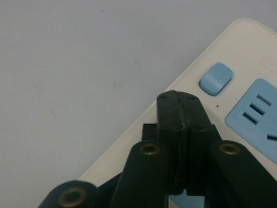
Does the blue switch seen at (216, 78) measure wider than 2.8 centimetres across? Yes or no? No.
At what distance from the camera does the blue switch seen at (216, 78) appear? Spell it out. Twelve centimetres.
